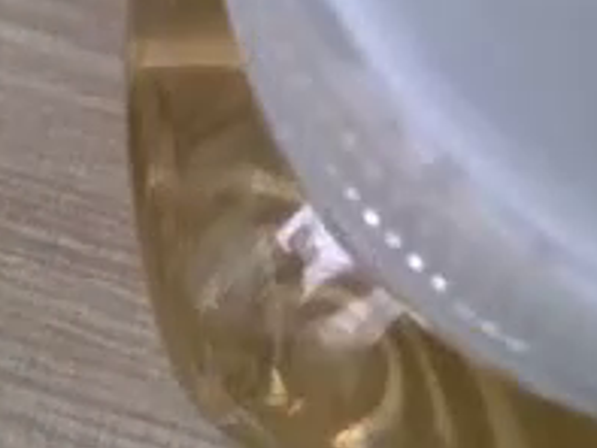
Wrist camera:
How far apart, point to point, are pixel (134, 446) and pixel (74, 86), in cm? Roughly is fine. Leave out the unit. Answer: 8
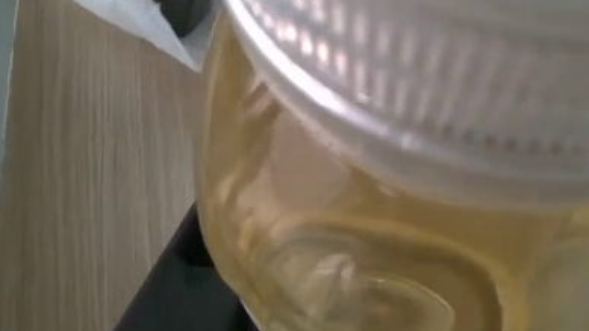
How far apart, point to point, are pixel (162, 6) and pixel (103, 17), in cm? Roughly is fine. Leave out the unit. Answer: 5
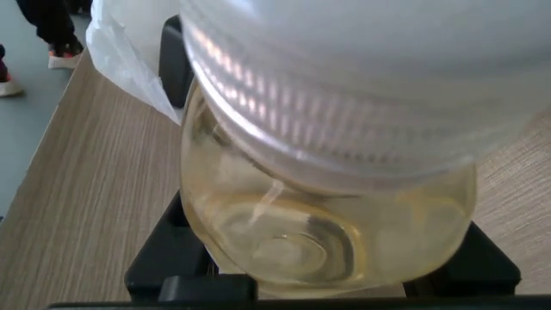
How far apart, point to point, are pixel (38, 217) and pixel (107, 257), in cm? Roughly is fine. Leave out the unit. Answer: 6
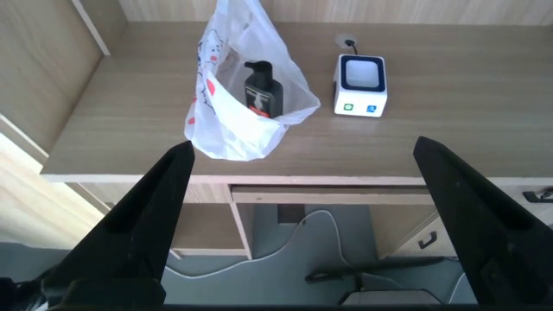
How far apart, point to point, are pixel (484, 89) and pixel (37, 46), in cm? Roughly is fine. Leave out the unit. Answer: 91
